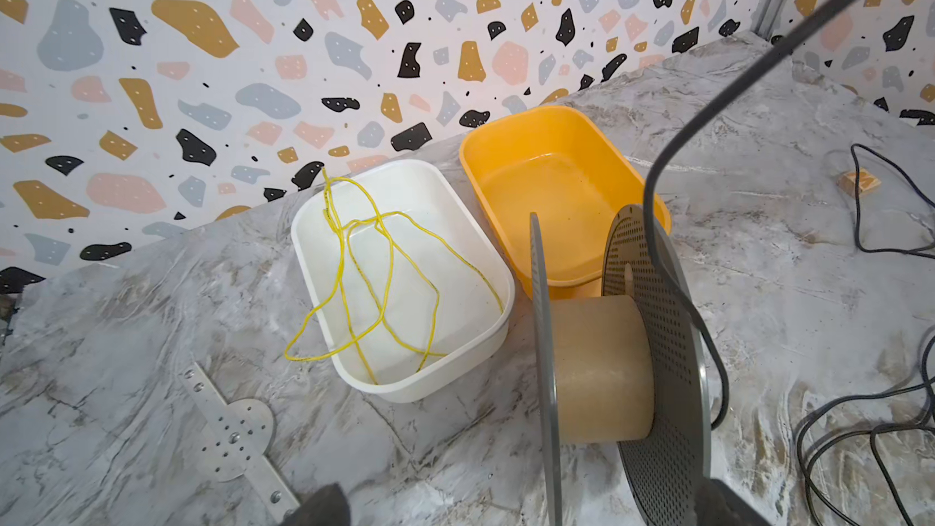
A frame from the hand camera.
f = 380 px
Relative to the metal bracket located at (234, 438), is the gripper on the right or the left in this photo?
Right.
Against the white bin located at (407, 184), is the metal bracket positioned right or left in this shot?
Left.
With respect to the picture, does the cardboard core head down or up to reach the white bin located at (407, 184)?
Up.
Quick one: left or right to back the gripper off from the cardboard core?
Left.
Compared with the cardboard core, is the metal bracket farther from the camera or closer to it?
Farther.
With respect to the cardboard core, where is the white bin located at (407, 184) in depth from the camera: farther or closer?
Farther.
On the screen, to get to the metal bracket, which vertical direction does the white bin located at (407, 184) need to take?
Down.
